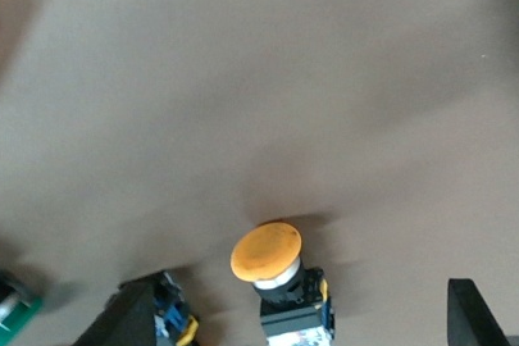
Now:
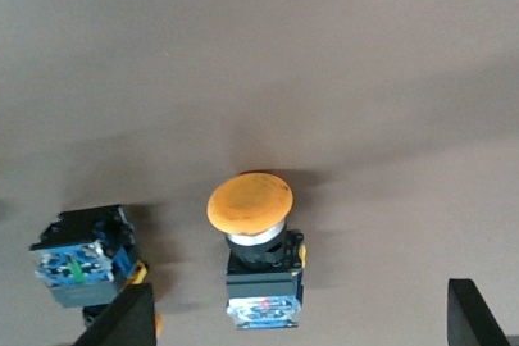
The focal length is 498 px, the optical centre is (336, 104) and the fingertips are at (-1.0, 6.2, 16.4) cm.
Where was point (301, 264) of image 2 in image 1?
[323, 297]
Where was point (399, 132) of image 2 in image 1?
[384, 166]
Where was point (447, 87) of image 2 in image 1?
[416, 119]
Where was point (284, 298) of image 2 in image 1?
[314, 330]
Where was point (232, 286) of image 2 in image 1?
[266, 326]
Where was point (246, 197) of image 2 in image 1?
[261, 247]
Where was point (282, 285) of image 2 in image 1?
[308, 318]
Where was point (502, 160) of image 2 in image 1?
[486, 173]
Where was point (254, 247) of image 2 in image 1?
[276, 289]
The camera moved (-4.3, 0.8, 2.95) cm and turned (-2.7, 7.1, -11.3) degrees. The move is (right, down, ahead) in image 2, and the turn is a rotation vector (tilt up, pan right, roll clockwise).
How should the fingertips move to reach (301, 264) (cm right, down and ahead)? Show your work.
In image 1: (323, 297)
Lens distortion: small
With the camera's turn undone = (323, 297) rotated by (2.7, -7.1, 11.3) degrees = (226, 261)
Disparity in x = 226 − 301 = -75 px
Pixels from centre = 226 − 336 = -110 px
Depth = (focal length × move right − pixels from centre × move ahead) ÷ disparity = (498 × (-4.3) − (-110) × 2.95) ÷ (-75) = (-2141.4 − (-324.5)) ÷ (-75) = -1816.9 ÷ (-75) = 24.2 cm
Right of the camera = (x − centre x) × depth ÷ focal length = (301 − 336) × 24.2 ÷ 498 = -1.7 cm
Down from the camera = (y − centre y) × depth ÷ focal length = (264 − 104) × 24.2 ÷ 498 = 7.8 cm
Offset = (right, down, depth) − fingertips = (-1.7, 7.8, 24.2) − (-1.0, 6.2, 16.4) = (-0.7, 1.6, 7.8) cm
Would closing now pinch that exact spot? no
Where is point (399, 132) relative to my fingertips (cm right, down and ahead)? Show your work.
In image 1: (384, 166)
Lens distortion: small
With the camera's turn undone = (384, 166) rotated by (2.7, -7.1, 11.3) degrees = (312, 144)
Disparity in x = 312 − 399 = -87 px
Pixels from centre = 312 − 336 = -24 px
Depth = (focal length × move right − pixels from centre × move ahead) ÷ disparity = (498 × (-4.3) − (-24) × 2.95) ÷ (-87) = (-2141.4 − (-70.8)) ÷ (-87) = -2070.6 ÷ (-87) = 23.8 cm
Right of the camera = (x − centre x) × depth ÷ focal length = (399 − 336) × 23.8 ÷ 498 = 3.0 cm
Down from the camera = (y − centre y) × depth ÷ focal length = (132 − 104) × 23.8 ÷ 498 = 1.3 cm
Offset = (right, down, depth) − fingertips = (3.0, 1.3, 23.8) − (-1.0, 6.2, 16.4) = (4.0, -4.9, 7.4) cm
Would closing now pinch that exact spot? no
